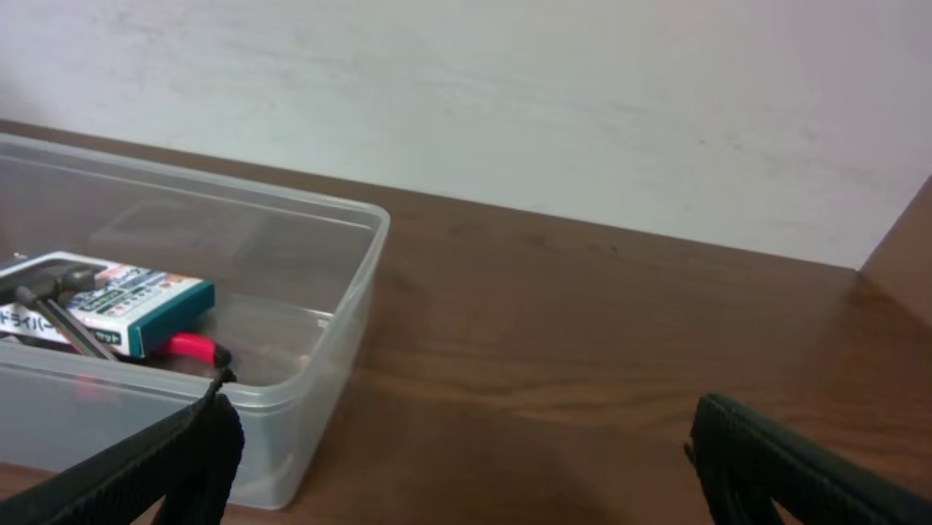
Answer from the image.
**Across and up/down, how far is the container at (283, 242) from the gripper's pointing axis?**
Left by 13.4 cm; down by 6.3 cm.

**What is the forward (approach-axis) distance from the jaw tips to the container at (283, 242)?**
25.2 cm.

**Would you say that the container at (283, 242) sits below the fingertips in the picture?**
No.

